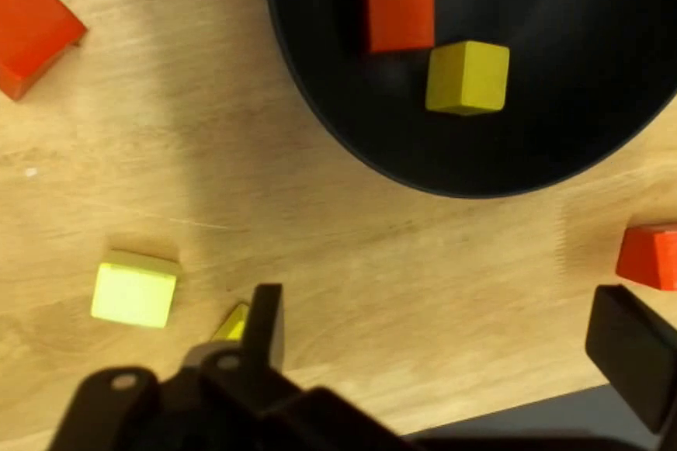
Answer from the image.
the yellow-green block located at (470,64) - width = 3.4 cm.
